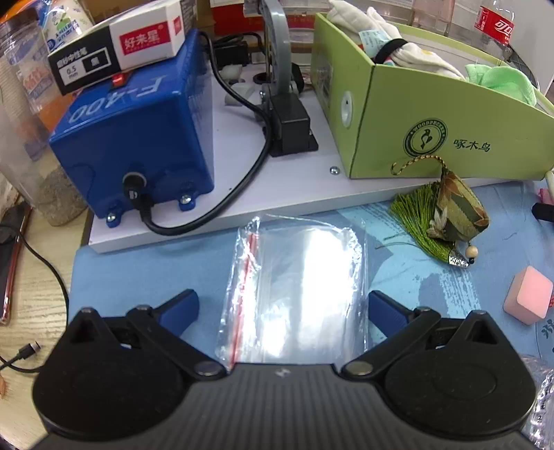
- If you measured from the camera, would the spot at pixel (293, 109) or the spot at pixel (375, 403) be closer?
= spot at pixel (375, 403)
- What is the distance between the camera and the spot at pixel (255, 258)? I need it in mm. Leave out the unit.
= 162
- Find the tassel. Give the pixel, then the depth in mm. If something is missing from the image, reply "n/a".
= (454, 215), 151 mm
